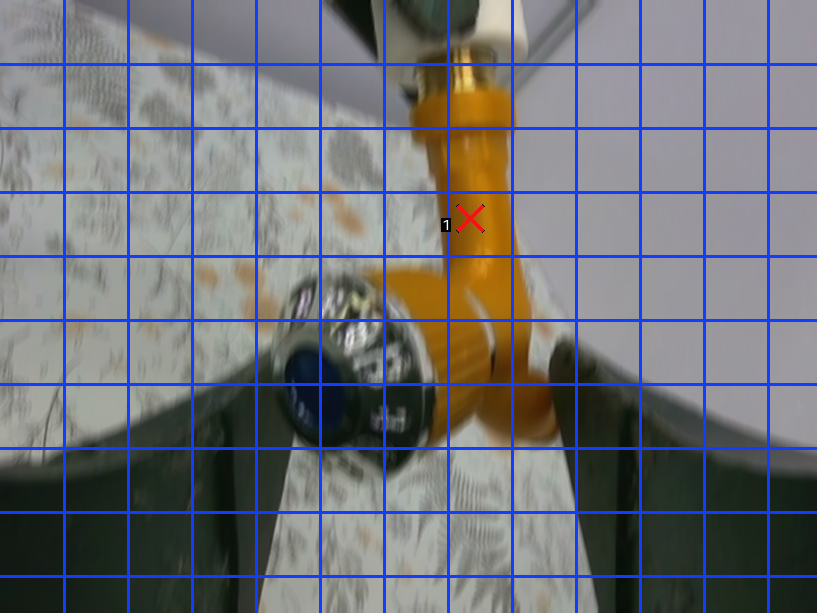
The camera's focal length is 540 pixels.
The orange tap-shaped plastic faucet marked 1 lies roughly 4.1 cm from the fingertips.
